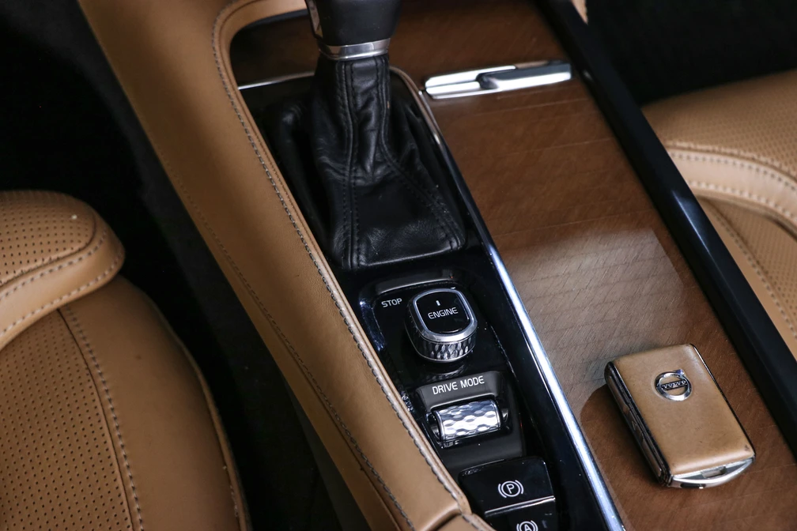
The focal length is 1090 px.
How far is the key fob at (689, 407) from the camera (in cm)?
53.2
